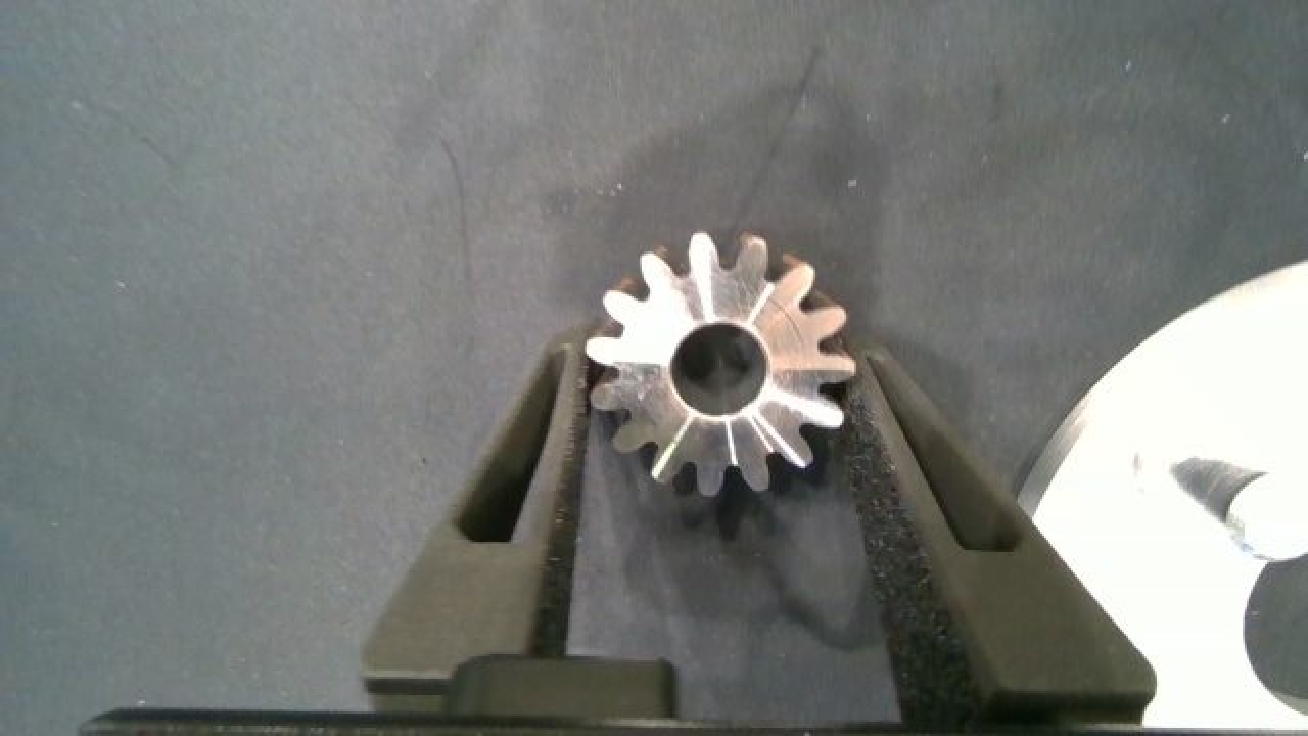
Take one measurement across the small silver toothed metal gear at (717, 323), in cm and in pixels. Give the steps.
True span ≈ 3.9 cm
Endpoints: (711, 239), (729, 467)
Apparent span = √((729 - 711)² + (467 - 239)²) = 229 px
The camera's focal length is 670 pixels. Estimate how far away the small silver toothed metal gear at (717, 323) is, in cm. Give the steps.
Depth = focal length · true span / apparent span = 670 · 3.9 / 229 = 11.4 cm
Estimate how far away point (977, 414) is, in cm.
12.8
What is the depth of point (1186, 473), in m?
0.11
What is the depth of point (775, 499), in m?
0.13
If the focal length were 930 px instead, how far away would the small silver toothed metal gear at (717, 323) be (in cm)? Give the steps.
Depth = focal length · true span / apparent span = 930 · 3.9 / 229 = 15.8 cm
